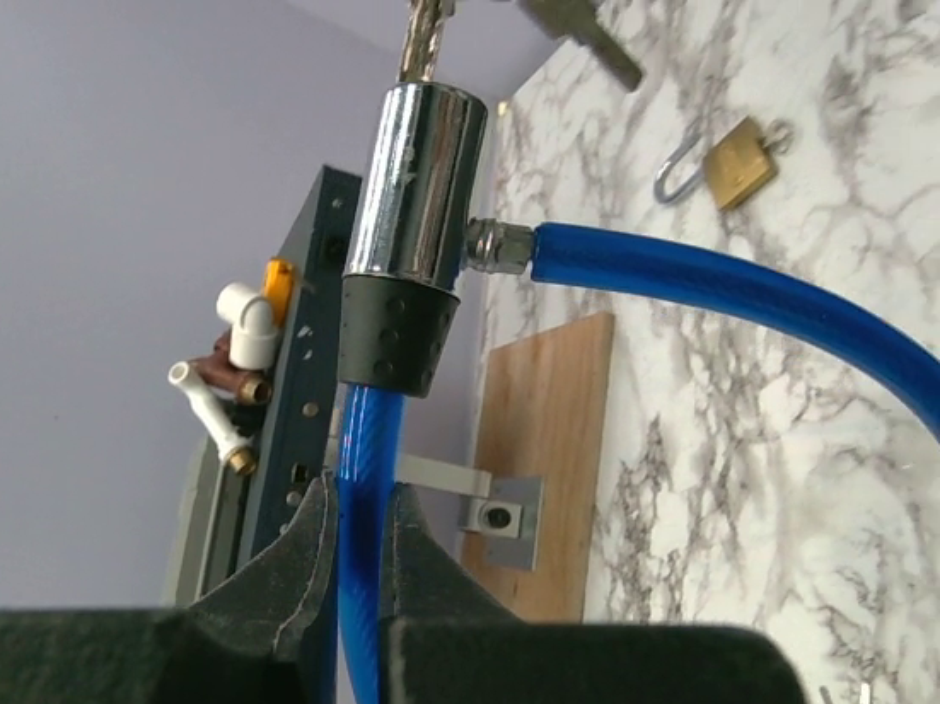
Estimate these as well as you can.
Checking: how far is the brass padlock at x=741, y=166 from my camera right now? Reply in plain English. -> Roughly 0.552 m from the viewpoint.
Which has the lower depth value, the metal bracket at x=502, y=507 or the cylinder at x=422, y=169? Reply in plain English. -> Going with the cylinder.
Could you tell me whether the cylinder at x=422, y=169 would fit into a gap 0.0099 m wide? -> no
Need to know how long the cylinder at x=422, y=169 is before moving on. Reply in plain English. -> Maybe 0.038 m.
